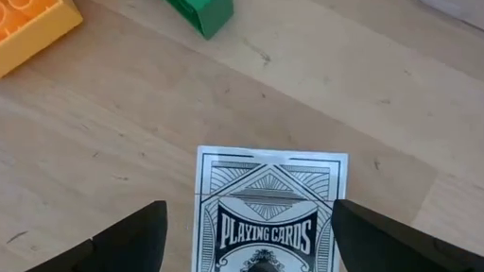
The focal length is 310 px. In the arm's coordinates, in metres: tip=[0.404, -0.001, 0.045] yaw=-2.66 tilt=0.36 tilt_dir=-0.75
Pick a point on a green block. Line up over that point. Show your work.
Green block: at (198, 8)
Where the gripper would land: (251, 194)
Gap right in the picture ≈ -0.021 m
Gap up in the picture ≈ 0.080 m
Picture right, in the arm's axes = (cos(yaw), sin(yaw)) = (cos(-2.66), sin(-2.66)) = (-0.886, -0.463)
Picture up, in the arm's axes = (-sin(yaw), cos(yaw)) = (0.463, -0.886)
Move = gap right × picture right + gap up × picture up = -0.021 × (-0.886, -0.463) + 0.080 × (0.463, -0.886) = (0.056, -0.061) m
New position = tip + move = (0.404, -0.001) + (0.056, -0.061) = (0.460, -0.062) m
Distance to move = √(0.056² + (-0.061)²) = 0.083 m
Lined up already (within 0.02 m)? 0.083 ≥ 0.02, so no
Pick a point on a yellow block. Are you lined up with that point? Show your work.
Yellow block: at (2, 26)
Where the gripper would land: (251, 194)
Gap right in the picture ≈ -0.114 m
Gap up in the picture ≈ 0.079 m
Picture right, in the arm's axes = (cos(yaw), sin(yaw)) = (cos(-2.66), sin(-2.66)) = (-0.886, -0.463)
Picture up, in the arm's axes = (-sin(yaw), cos(yaw)) = (0.463, -0.886)
Move = gap right × picture right + gap up × picture up = -0.114 × (-0.886, -0.463) + 0.079 × (0.463, -0.886) = (0.138, -0.017) m
New position = tip + move = (0.404, -0.001) + (0.138, -0.017) = (0.542, -0.018) m
Distance to move = √(0.138² + (-0.017)²) = 0.139 m
Lined up (within 0.02 m)? 0.139 ≥ 0.02, so no
